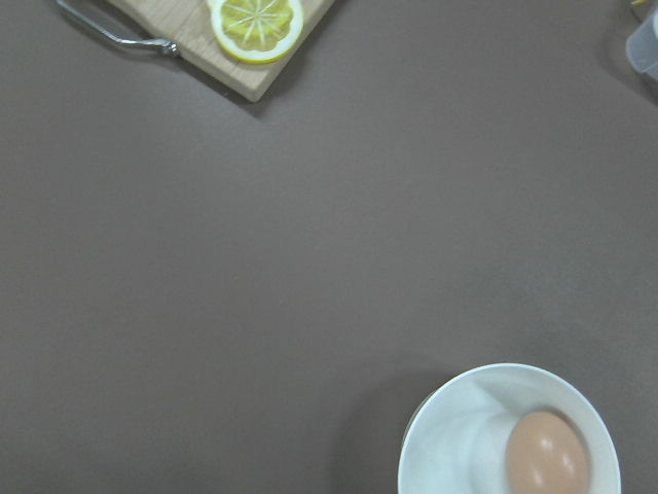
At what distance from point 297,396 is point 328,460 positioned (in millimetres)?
41

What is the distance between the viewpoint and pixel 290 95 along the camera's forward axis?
32.5cm

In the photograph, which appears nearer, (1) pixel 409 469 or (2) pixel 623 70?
(1) pixel 409 469

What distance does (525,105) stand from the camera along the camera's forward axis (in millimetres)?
339

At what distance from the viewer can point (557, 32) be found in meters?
0.35

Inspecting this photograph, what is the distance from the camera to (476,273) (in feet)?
1.03

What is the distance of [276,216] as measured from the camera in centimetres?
30.9

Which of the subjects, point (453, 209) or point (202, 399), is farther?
point (453, 209)

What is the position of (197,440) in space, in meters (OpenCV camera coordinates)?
(-0.077, 0.112, 0.280)

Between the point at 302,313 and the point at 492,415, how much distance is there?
132mm

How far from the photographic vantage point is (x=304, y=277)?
0.30 metres

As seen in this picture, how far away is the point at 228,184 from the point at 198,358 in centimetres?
11.1

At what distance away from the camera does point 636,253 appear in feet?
1.07

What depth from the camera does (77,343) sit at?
28.5cm

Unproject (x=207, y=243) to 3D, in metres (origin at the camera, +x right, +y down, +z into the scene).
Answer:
(-0.077, -0.004, 0.302)

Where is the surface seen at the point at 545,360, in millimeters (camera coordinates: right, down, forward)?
(138, 71, 306)

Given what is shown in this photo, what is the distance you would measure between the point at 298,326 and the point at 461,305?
105 millimetres

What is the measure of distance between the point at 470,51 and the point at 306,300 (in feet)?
0.70

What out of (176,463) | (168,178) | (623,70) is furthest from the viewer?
(623,70)

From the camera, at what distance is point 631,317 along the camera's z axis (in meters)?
0.32

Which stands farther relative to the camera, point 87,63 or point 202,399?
point 87,63

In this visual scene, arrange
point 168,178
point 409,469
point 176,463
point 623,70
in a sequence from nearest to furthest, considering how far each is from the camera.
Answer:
point 409,469, point 176,463, point 168,178, point 623,70

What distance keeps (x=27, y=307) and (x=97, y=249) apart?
52 millimetres
